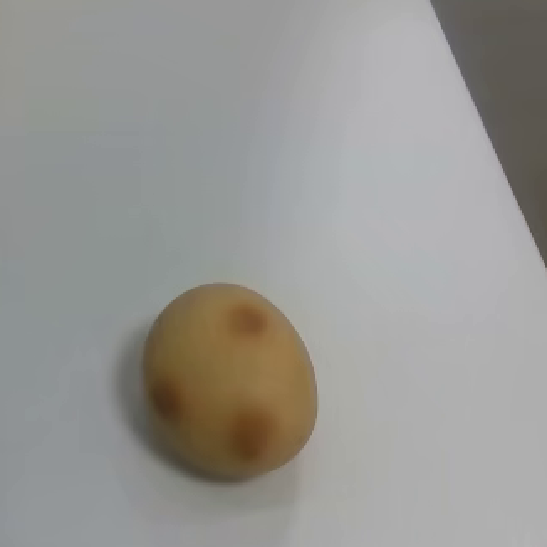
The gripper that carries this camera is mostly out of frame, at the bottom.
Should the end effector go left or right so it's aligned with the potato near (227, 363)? right
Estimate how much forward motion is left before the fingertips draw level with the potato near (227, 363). 22.7 centimetres
